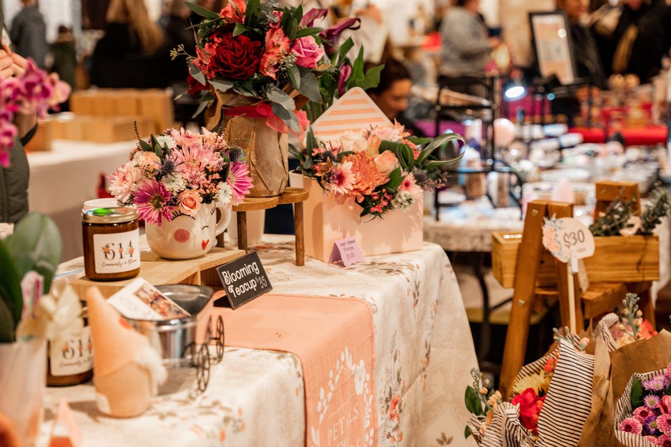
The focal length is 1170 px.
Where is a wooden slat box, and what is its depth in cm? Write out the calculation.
Pixel: (596, 266)
Edges: (492, 259), (658, 259)
Apparent span = 658 - 492 = 166 px
Actual span: about 38.0 cm
Depth = focal length * actual span / apparent span = 1170 * 38.0 / 166 = 267.8 cm
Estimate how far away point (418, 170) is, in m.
2.343
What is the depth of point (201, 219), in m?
2.016
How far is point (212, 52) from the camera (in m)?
2.117
